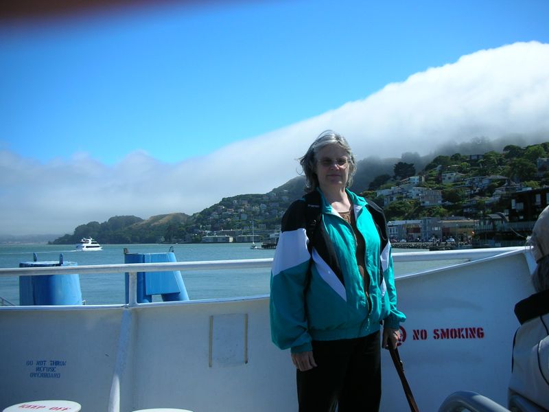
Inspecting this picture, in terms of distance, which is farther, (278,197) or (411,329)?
(278,197)

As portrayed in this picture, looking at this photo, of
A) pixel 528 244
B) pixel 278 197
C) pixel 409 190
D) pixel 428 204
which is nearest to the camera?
pixel 528 244

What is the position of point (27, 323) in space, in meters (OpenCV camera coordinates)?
(-1.80, 0.85, 3.45)

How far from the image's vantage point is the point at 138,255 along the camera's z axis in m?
4.57

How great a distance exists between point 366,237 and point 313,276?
352 mm

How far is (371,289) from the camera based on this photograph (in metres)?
2.30

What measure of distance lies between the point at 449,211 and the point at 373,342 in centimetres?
2973

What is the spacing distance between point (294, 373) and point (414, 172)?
36185 millimetres

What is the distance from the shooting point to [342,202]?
2.50 metres

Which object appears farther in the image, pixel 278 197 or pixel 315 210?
pixel 278 197

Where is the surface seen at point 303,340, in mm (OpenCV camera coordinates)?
(131, 601, 2125)

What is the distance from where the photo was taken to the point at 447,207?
29938 millimetres

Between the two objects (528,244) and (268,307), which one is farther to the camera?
(268,307)

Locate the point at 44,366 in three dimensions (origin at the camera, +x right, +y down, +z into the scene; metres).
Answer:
(-1.63, 1.14, 3.37)

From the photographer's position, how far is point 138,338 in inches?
129

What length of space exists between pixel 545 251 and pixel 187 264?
2092 millimetres

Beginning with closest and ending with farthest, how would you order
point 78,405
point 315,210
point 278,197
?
1. point 315,210
2. point 78,405
3. point 278,197

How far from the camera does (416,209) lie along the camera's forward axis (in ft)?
55.7

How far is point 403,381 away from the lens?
248 centimetres

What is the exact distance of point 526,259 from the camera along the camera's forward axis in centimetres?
300

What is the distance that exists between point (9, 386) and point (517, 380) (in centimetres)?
333

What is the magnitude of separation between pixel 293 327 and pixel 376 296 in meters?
0.45

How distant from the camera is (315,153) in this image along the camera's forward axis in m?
2.48
